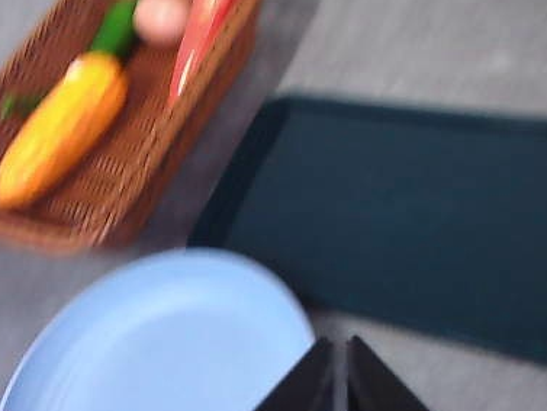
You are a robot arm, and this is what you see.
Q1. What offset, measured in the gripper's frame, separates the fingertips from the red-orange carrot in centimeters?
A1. 10.2 centimeters left, 2.3 centimeters up and 41.2 centimeters forward, relative to the hand.

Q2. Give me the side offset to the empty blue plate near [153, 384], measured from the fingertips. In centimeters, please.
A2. That's 11.1 centimeters left.

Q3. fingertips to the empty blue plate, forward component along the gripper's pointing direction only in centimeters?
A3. That'd be 22.5 centimeters.

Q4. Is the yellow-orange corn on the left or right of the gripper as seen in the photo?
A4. Going by the photo, left.

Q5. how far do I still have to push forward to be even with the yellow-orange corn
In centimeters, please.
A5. 37.3 centimeters from the fingertips.

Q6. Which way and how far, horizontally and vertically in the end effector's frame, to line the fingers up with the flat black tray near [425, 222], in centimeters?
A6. The sideways and vertical offset from the gripper's axis to the flat black tray near [425, 222] is 5.5 centimeters right and 8.9 centimeters down.

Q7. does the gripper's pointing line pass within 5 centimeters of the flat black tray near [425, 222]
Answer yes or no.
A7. no

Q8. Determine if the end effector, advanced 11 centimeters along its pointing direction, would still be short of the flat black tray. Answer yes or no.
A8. yes

